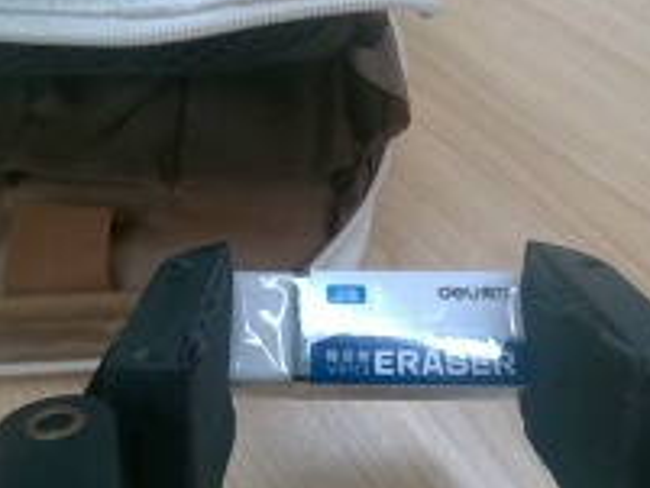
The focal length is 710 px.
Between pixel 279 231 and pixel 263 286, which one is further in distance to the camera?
pixel 279 231

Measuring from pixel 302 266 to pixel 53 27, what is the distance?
2.97 inches

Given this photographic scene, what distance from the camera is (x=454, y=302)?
3.46 inches

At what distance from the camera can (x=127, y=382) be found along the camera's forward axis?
0.07m

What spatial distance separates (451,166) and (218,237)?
6.4 cm

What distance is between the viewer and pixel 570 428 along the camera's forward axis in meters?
0.08

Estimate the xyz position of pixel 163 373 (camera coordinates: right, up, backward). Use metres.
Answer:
(-0.016, -0.013, -0.068)

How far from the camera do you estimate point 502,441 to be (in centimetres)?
14.6

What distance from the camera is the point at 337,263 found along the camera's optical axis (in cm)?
15.9

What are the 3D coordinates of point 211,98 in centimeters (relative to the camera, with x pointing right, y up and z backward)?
(-3.0, 3.9, -18.9)

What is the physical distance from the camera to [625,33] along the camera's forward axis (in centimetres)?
21.2

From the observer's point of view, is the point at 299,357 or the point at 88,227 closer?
the point at 299,357

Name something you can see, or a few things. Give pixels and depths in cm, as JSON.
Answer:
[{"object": "eraser", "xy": [376, 328], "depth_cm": 8.6}]

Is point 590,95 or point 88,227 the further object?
point 590,95

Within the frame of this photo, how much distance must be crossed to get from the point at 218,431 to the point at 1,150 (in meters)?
0.14

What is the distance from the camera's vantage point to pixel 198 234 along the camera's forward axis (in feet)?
0.56

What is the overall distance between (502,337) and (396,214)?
0.09 m

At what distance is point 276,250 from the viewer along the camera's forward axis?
168 mm
